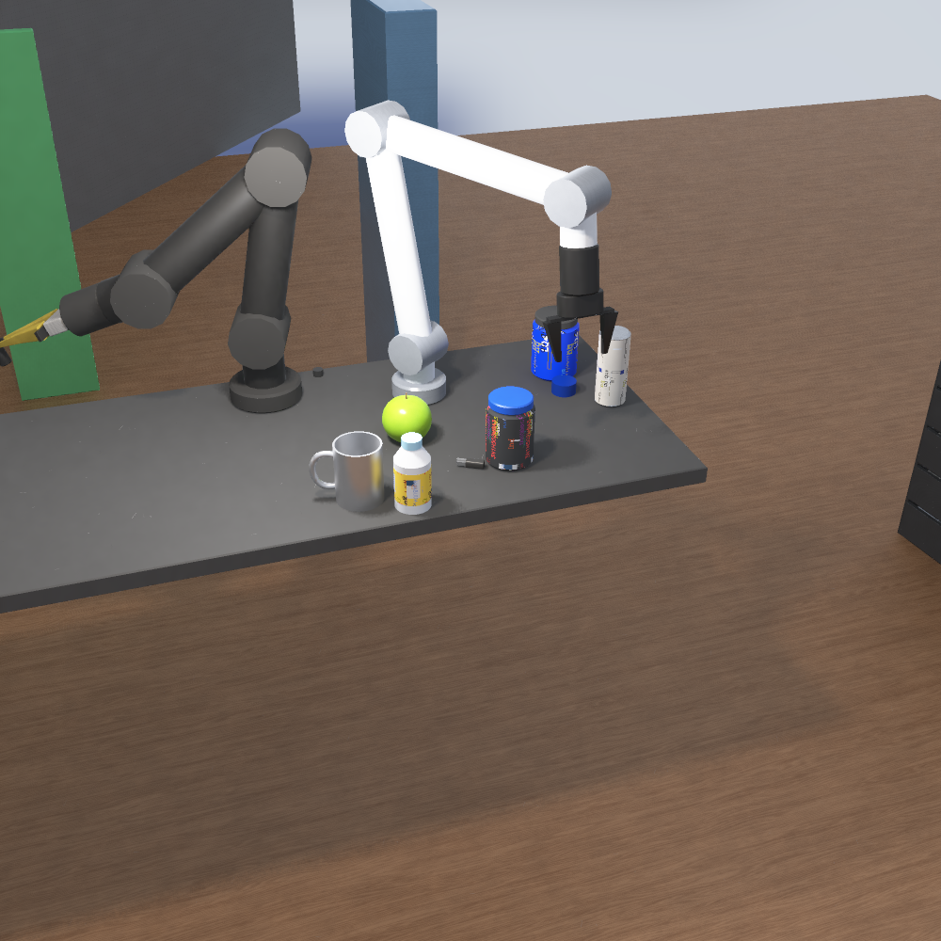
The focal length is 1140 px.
The photo places the plug at 470,463 at a depth of 1.8 meters.
Of the mug at 355,470 and the jar at 542,349, the shallower in depth is the mug.
Seen from the camera, the spot at 406,464 lies at a depth of 1.6 meters.
The distance from the camera to the spot at 638,835 is 2.2 meters.
